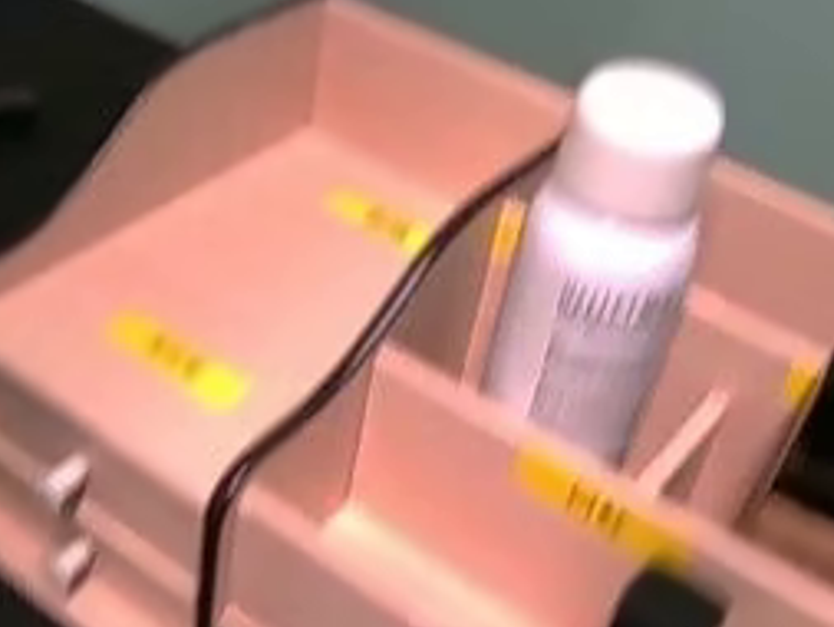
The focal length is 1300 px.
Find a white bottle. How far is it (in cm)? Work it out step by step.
Location: (591, 305)
Endpoints: (554, 432), (664, 66)
Size in pixels = √((664 − 554)² + (432 − 66)²) = 382 px
True size ≈ 9.6 cm
Distance = focal length × true size ÷ size in pixels = 1300 × 9.6 ÷ 382 = 32.7 cm
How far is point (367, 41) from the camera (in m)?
0.451
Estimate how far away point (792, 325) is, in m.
0.397
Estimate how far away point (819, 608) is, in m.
0.302
